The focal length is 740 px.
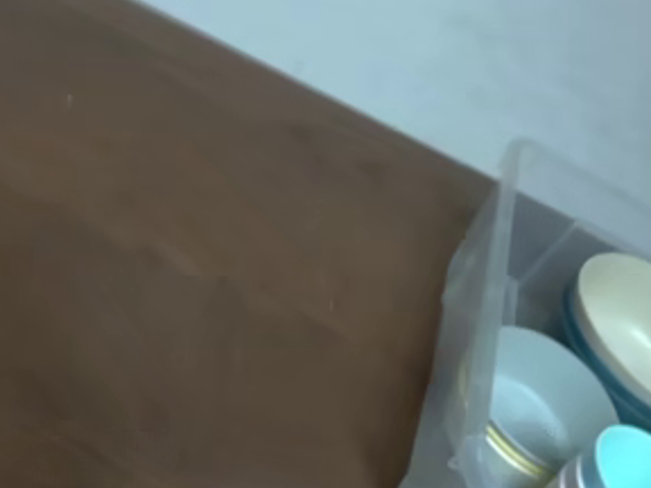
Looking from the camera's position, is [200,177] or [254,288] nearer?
[254,288]

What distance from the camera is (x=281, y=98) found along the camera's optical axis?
77.8 centimetres

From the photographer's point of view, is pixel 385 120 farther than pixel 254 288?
Yes

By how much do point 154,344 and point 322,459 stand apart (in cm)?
13.4

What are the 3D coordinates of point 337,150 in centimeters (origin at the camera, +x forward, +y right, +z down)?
(75.4, 1.3, -9.6)

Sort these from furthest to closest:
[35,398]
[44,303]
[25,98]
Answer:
[25,98], [44,303], [35,398]

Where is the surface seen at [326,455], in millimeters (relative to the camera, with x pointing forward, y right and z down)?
(482, 1, 139)

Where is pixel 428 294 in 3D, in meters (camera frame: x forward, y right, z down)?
(0.646, 0.090, 0.045)

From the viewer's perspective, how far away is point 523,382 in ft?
1.80

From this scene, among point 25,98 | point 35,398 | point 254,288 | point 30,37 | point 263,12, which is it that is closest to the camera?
point 35,398

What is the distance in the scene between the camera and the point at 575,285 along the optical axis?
0.57 m

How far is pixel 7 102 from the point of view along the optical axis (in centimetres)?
59.9

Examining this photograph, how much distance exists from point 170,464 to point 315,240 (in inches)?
10.05

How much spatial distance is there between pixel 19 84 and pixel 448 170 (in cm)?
44.5

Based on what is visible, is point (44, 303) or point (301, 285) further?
point (301, 285)

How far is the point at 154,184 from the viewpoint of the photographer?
0.60 metres

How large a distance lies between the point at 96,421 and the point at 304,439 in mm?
134

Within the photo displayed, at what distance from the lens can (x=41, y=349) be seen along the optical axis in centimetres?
45.2

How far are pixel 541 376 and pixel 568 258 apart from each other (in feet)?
0.54

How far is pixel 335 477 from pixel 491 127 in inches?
18.77

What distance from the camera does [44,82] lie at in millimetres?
638

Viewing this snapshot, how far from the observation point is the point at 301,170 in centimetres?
70.1

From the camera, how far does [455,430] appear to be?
1.256 feet
